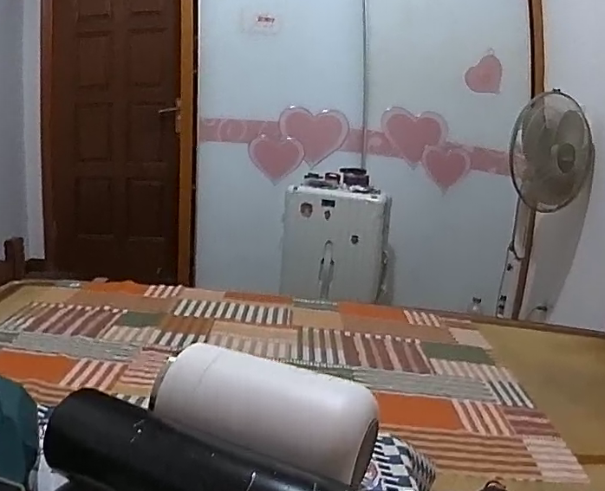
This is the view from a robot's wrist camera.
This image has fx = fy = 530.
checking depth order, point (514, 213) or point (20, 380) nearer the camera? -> point (20, 380)
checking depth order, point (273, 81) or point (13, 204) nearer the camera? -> point (273, 81)
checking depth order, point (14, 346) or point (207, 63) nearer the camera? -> point (14, 346)
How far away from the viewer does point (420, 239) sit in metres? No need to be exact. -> 2.3 m
